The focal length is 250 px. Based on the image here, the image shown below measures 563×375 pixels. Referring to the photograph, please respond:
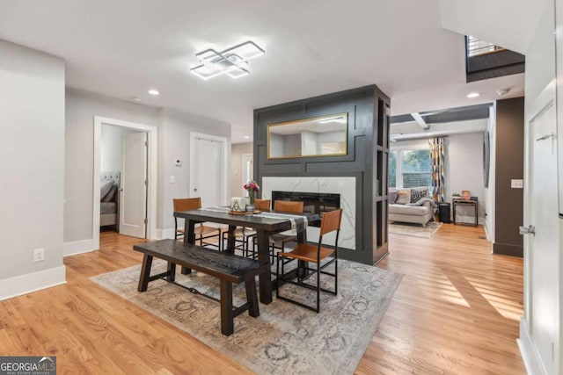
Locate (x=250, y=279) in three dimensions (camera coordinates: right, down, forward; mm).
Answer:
(-247, 731, 2006)

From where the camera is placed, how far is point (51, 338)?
5.85 feet

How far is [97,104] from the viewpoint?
3980 mm

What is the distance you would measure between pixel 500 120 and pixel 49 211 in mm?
6209

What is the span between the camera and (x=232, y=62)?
2607 millimetres

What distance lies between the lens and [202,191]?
5578 mm

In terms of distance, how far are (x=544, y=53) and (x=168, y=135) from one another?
494cm

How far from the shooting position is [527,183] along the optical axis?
1.78 m

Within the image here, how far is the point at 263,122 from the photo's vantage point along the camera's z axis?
183 inches

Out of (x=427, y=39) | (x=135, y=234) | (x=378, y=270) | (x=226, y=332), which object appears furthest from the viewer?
(x=135, y=234)

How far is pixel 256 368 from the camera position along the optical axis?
1524 mm

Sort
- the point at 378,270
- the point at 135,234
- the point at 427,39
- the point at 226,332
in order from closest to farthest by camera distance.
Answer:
the point at 226,332, the point at 427,39, the point at 378,270, the point at 135,234

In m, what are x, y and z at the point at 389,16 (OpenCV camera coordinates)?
(0.85, -1.35, 1.99)

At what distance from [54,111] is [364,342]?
364cm

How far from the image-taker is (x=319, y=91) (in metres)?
3.76

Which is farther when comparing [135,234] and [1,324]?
[135,234]

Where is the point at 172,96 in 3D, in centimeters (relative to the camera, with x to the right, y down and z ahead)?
(-174, -146, 405)

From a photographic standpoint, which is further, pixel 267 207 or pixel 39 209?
pixel 267 207

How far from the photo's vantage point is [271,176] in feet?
15.0

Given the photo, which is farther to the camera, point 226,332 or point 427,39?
point 427,39

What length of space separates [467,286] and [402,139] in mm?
6102

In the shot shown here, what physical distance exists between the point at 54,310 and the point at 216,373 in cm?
170

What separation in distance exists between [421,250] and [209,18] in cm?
438
